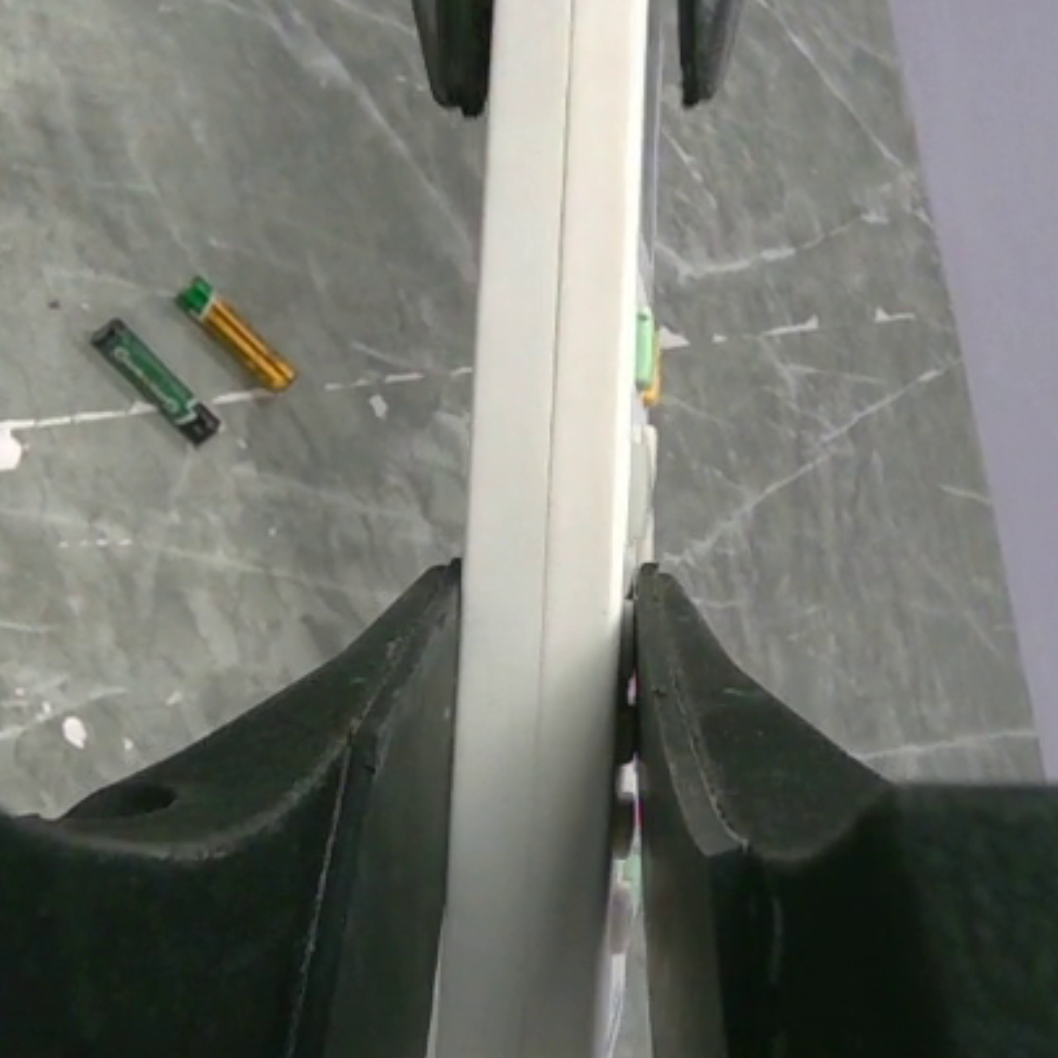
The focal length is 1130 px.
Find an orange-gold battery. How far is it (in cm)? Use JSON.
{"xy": [214, 314], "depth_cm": 34.3}
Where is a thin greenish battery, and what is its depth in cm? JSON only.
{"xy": [113, 340], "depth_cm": 32.0}
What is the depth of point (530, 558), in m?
0.130
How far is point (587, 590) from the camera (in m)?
0.129
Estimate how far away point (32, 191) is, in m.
0.316
